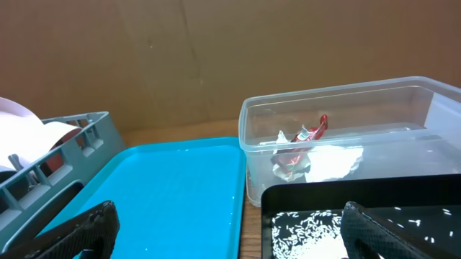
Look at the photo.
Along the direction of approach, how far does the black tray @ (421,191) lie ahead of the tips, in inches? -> approx. 5.9 inches
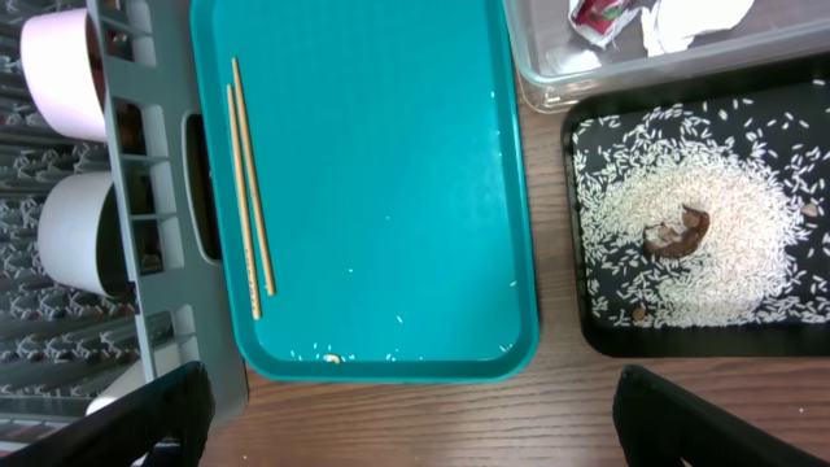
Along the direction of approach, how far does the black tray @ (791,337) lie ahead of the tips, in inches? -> approx. 6.5 inches
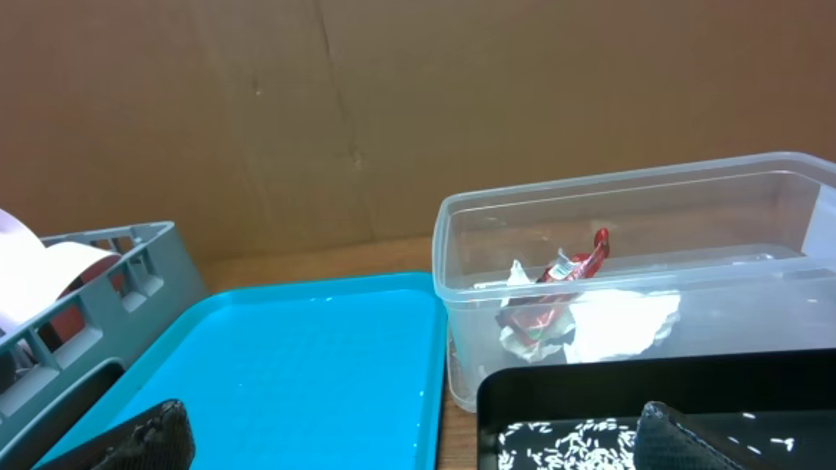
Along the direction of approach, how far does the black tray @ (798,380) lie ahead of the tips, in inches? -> approx. 5.9 inches
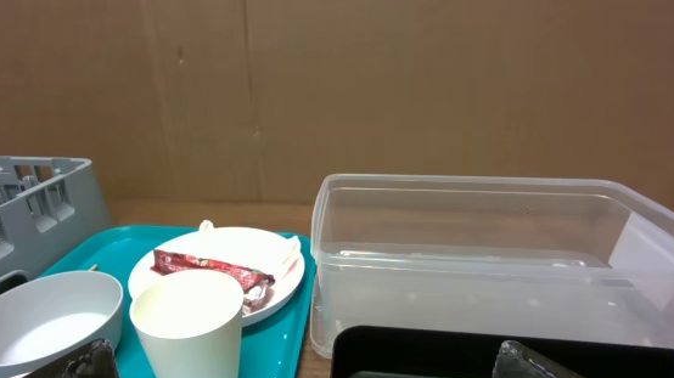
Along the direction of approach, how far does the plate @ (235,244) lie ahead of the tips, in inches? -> approx. 14.0 inches
